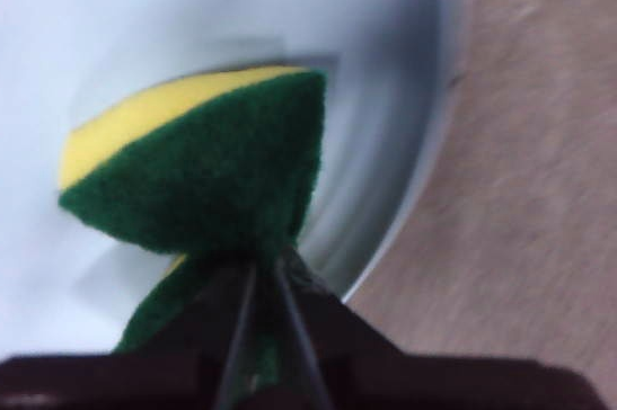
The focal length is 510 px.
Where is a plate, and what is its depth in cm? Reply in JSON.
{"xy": [9, 25], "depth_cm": 16.3}
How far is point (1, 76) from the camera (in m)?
0.163
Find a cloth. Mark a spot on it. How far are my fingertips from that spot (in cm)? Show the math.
Where the fingertips would meet: at (264, 256), depth ~ 13.4 cm
Cloth: at (212, 161), depth ~ 13.5 cm
Ahead = object depth - fingertip depth = 13.5 - 13.4 = 0.1 cm
Right of the fingertips ~ -1.4 cm
Down from the fingertips ~ -2.5 cm
Straight-line distance = sqrt(ahead**2 + right**2 + down**2) = sqrt(0.1**2 + (-1.4)**2 + (-2.5)**2) = 2.9 cm
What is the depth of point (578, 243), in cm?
22.7
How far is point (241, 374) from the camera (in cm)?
9.6
